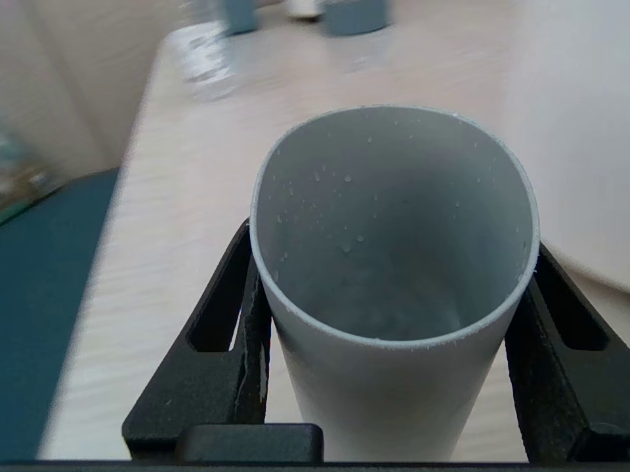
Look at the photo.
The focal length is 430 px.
- Can you tell how far the spot at pixel <594, 160> is from the camera? Roughly is fine. Use a full sentence.
- The camera sees the spot at pixel <594, 160> at a depth of 19 cm.
- Distance of the spot at pixel <419, 394> from the lens? Roughly is fine. Use a full sentence.
- The image puts the spot at pixel <419, 394> at a depth of 8 cm.
- So how far away from us is the spot at pixel <384, 429> in this picture? Roughly is fine. Use a full sentence.
- The distance from the camera to the spot at pixel <384, 429> comes out to 10 cm.
- I'm trying to figure out how much farther back the spot at pixel <164, 19> is than the spot at pixel <35, 429>. Any idea? Roughly is fine. Use a full sentence.
- The difference in camera distance, the spot at pixel <164, 19> minus the spot at pixel <35, 429>, is 42 cm.
- What depth does the camera see the spot at pixel <203, 354> at? Roughly is fine. Use a full sentence.
- The z-distance from the camera to the spot at pixel <203, 354> is 8 cm.
